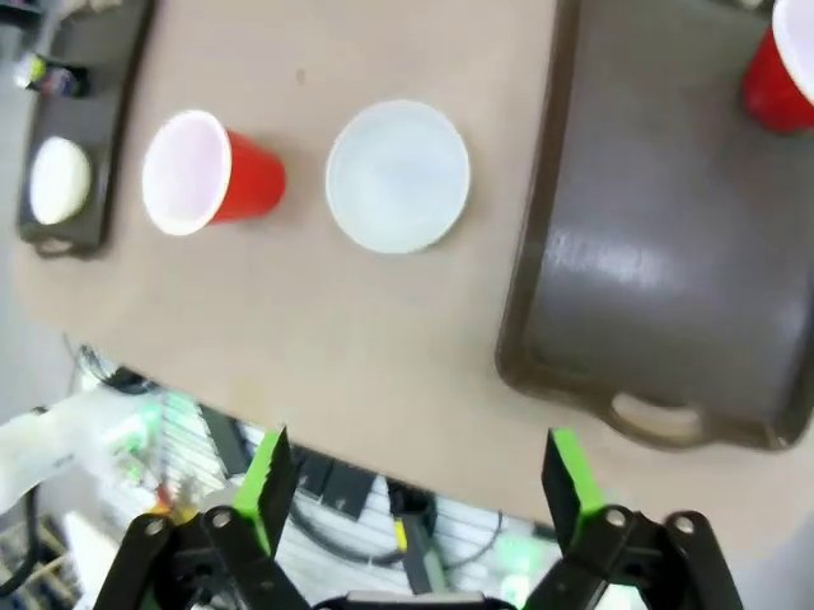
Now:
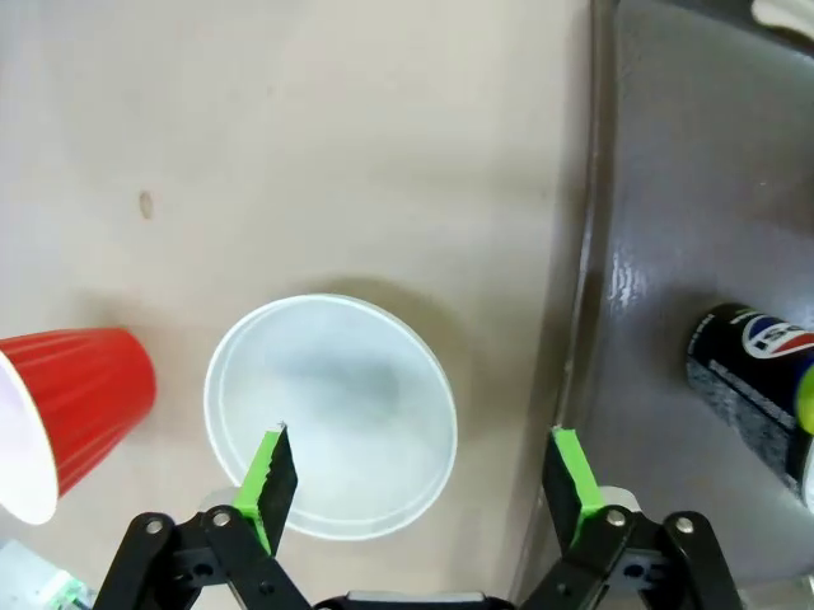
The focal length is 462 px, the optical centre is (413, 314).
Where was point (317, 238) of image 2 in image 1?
[405, 95]
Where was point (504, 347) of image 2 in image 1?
[508, 158]
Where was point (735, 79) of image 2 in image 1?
[661, 17]
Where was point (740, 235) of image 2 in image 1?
[661, 104]
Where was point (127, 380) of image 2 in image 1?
[271, 171]
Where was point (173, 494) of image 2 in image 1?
[275, 270]
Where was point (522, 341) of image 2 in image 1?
[519, 155]
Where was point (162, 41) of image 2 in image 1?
out of view
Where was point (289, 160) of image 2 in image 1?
[394, 54]
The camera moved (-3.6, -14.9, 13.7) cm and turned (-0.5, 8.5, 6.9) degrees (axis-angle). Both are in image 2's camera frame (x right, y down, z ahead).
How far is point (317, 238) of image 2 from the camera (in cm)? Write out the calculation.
Match in image 1: (405, 95)
Lens distortion: too large to triangulate
Estimated depth ≈ 22.4 cm
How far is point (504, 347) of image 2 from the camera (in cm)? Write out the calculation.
Match in image 1: (508, 158)
Lens distortion: too large to triangulate
Estimated depth ≈ 22.0 cm
